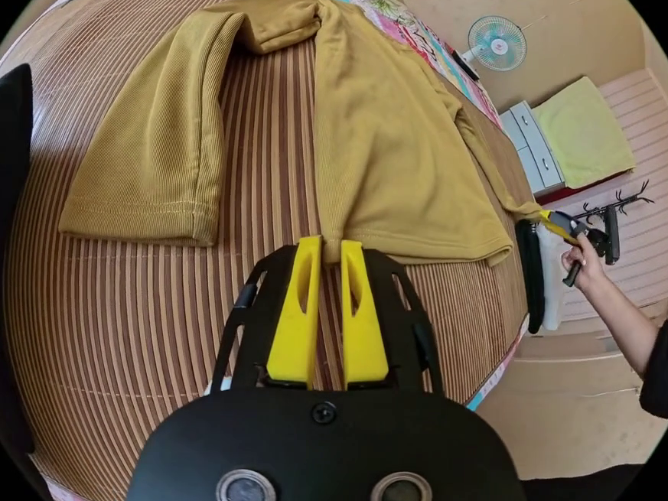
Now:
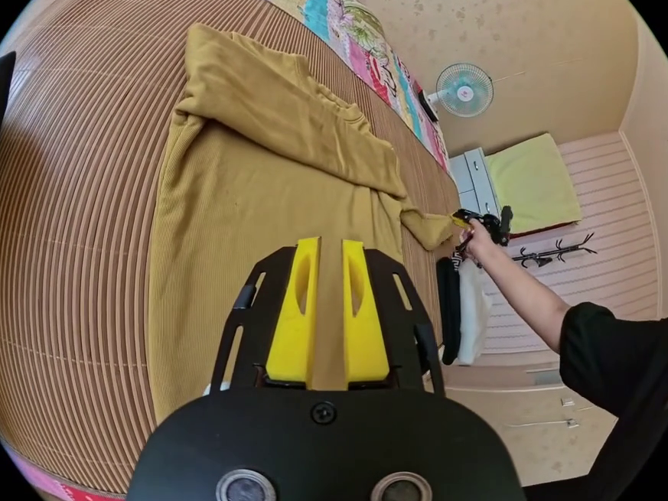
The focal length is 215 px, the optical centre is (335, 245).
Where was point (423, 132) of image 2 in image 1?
[471, 92]
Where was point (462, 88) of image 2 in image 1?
[495, 41]
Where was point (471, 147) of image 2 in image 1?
[516, 101]
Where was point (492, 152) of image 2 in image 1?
[537, 104]
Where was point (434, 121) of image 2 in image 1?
[475, 79]
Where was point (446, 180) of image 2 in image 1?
[503, 139]
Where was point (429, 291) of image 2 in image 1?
[511, 256]
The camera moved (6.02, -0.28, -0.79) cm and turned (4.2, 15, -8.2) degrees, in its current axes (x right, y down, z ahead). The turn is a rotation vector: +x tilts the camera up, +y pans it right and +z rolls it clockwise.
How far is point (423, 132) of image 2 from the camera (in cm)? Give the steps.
Match in image 1: (471, 92)
Lens distortion: too large to triangulate
Depth ≈ 85.3 cm
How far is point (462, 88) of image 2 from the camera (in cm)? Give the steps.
Match in image 1: (495, 41)
Lens distortion: too large to triangulate
Depth ≈ 87.3 cm
